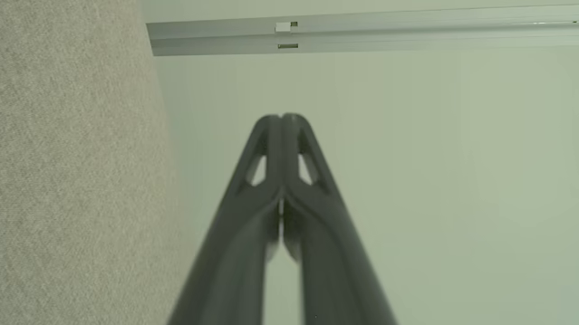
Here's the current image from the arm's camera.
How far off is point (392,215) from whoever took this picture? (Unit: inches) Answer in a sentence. Point (392,215) has a depth from the camera of 37.9 in.
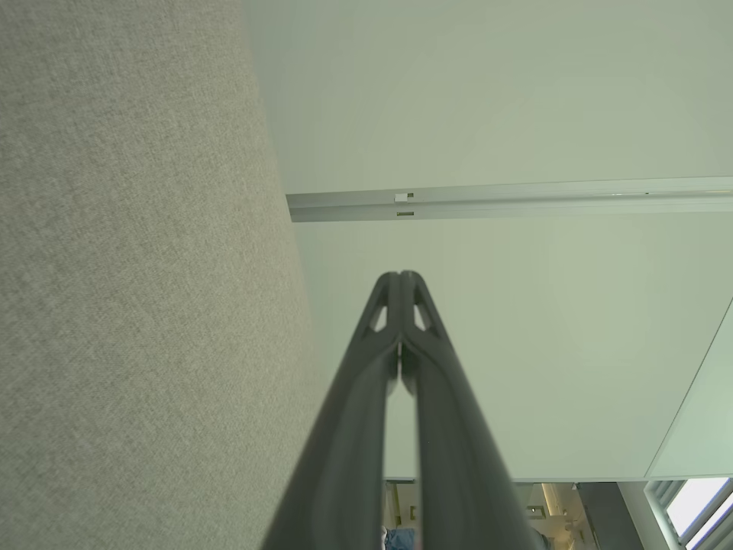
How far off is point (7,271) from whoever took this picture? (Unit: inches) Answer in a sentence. Point (7,271) has a depth from the camera of 5.4 in.
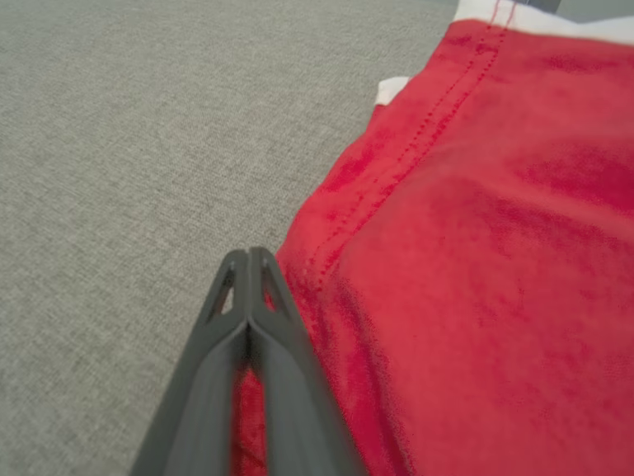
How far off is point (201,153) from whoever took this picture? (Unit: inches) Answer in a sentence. Point (201,153) has a depth from the camera of 6.2 in.
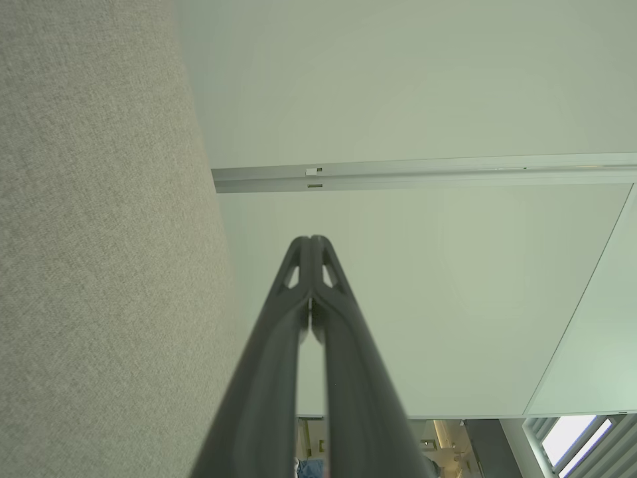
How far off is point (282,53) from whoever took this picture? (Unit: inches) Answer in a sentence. Point (282,53) has a depth from the camera of 23.4 in.
